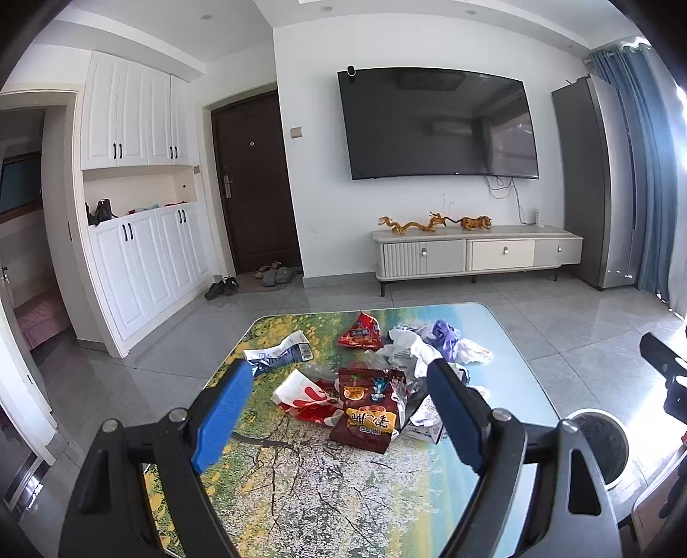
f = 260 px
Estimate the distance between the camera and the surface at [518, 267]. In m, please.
1.64m.

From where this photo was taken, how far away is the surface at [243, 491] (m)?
0.23m.

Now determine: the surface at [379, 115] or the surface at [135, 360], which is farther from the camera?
The surface at [379, 115].

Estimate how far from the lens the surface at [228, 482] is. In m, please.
0.24m.

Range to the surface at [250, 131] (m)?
2.29m.

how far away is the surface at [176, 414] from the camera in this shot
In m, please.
0.07m.

